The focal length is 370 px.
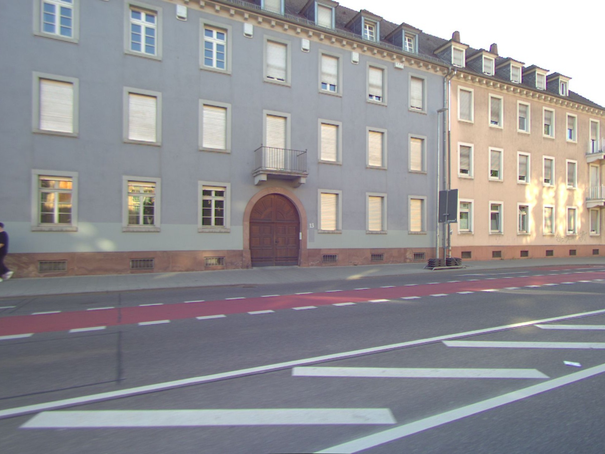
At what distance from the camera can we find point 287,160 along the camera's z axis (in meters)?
18.0

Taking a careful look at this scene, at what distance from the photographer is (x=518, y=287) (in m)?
10.2

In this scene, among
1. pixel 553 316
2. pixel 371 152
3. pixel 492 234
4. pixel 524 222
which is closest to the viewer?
pixel 553 316

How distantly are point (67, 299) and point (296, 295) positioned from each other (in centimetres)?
553

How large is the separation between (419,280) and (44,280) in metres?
12.0

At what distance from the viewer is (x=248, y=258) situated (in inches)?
670

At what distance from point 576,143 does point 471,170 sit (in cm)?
1188

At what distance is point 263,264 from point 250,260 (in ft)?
2.10

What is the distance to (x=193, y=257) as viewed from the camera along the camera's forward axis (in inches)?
632

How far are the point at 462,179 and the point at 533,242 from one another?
26.2ft

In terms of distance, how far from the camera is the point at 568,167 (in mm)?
28206

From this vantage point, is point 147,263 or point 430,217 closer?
point 147,263

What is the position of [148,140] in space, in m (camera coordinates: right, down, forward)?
(-6.24, -3.36, 15.28)

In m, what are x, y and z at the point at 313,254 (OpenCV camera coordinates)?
(0.56, 1.29, 18.51)

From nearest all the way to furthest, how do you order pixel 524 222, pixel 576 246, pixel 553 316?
pixel 553 316 < pixel 524 222 < pixel 576 246

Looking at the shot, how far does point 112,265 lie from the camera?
580 inches

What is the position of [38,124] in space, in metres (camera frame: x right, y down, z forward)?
(-9.64, -3.59, 13.88)

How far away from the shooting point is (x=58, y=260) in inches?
552

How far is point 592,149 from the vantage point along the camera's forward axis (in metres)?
29.6

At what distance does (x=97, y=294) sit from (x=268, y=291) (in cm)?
446

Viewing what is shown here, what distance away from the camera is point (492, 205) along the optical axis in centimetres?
2661

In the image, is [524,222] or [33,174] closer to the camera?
[33,174]

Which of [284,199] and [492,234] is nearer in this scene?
[284,199]
